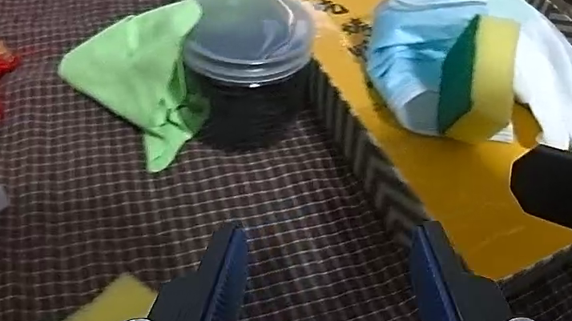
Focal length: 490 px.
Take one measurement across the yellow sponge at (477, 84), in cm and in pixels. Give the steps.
True span ≈ 6.7 cm
Edge pixels: (472, 141), (484, 16)
Span in pixels = √((484 − 472)² + (141 − 16)²) = 126 px
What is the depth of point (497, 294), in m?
0.088
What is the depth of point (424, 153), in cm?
26.4
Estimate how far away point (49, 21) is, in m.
0.307
